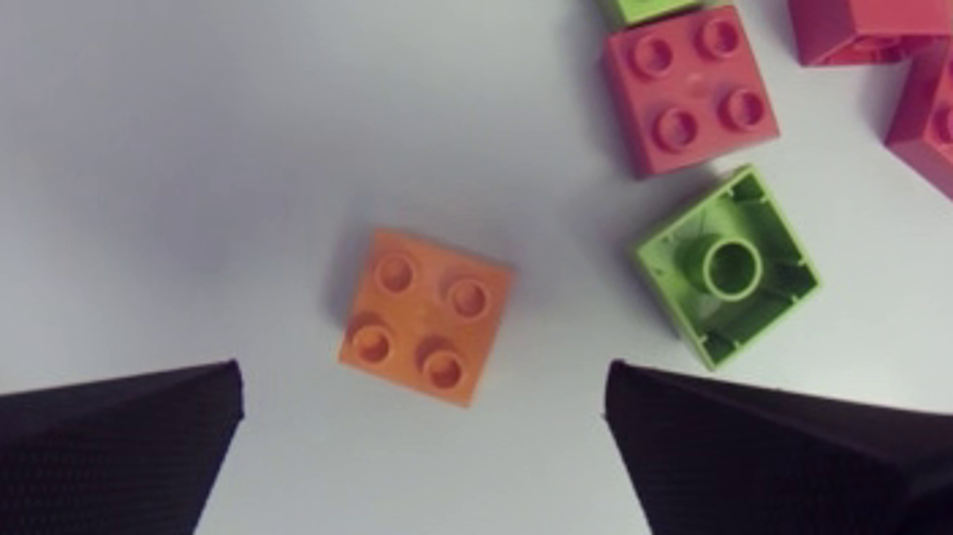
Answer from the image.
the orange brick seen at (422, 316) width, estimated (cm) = 3.1
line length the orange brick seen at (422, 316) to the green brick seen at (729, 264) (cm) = 6.7
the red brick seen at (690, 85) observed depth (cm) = 12.1
